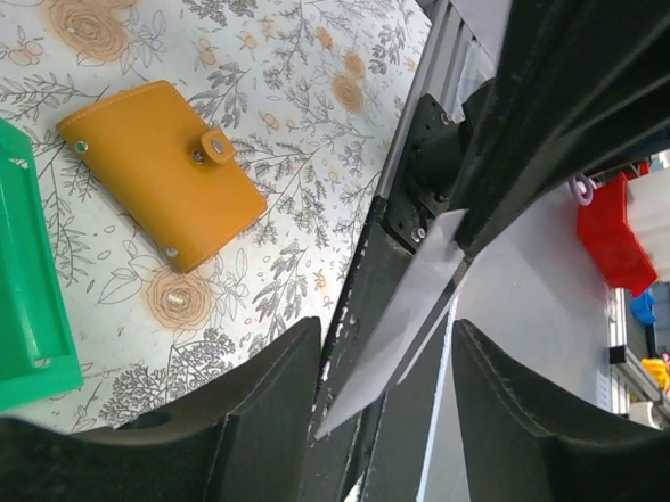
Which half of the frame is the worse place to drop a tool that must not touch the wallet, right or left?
left

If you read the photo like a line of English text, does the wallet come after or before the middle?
before

